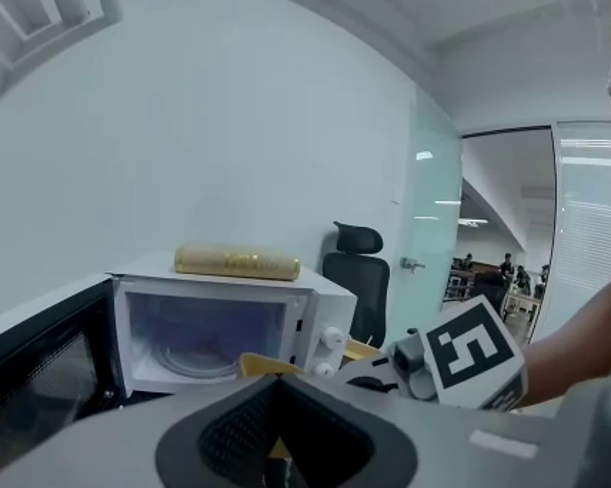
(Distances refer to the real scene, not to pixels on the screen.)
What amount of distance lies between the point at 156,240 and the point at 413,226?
1.584 meters

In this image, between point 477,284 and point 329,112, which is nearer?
point 329,112

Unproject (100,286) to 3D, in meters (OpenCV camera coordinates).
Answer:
(-0.273, 0.049, 0.211)

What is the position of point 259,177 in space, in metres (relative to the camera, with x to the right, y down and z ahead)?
(-0.208, -0.308, 0.966)

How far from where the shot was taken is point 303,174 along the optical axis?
1.075 metres

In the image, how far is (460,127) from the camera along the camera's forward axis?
182.6 centimetres

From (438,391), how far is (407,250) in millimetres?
1516

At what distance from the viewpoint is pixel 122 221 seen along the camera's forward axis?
0.688m

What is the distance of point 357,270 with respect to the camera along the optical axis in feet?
3.727

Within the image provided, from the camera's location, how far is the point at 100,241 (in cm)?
64.5

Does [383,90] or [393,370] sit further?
[383,90]

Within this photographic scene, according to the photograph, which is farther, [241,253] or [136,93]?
[136,93]

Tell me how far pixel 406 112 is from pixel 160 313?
1888 millimetres

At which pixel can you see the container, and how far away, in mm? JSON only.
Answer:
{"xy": [264, 367], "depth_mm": 272}

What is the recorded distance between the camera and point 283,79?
0.980 m

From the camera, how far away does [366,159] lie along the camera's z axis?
50.04 inches

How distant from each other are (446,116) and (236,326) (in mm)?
2358

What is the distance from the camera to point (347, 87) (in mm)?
1175
